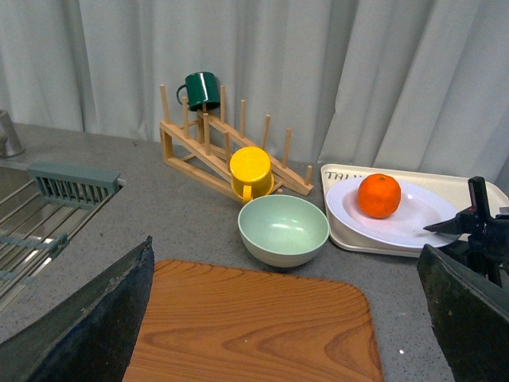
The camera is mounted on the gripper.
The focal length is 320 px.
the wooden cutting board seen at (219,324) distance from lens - 0.382m
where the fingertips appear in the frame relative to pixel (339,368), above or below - Above
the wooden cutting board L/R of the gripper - Left
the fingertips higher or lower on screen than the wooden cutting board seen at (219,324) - Higher
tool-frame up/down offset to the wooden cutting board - Down: 0.259m
